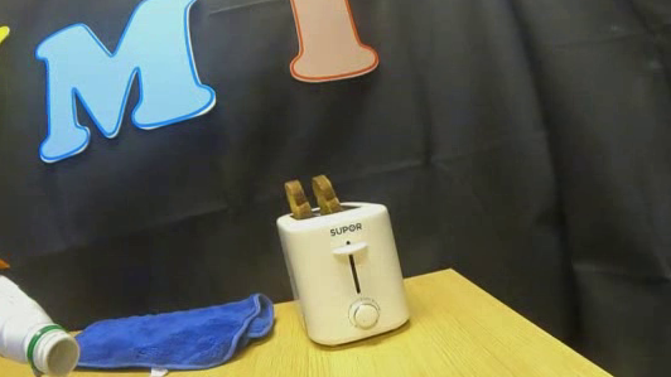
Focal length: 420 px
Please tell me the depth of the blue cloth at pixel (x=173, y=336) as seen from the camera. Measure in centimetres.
45.2
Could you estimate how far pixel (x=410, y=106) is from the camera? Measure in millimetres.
726
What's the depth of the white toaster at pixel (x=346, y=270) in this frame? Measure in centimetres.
42.9
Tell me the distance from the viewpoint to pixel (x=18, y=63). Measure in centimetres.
61.3
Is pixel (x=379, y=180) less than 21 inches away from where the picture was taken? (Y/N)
N
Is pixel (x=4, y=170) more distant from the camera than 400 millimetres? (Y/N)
Y
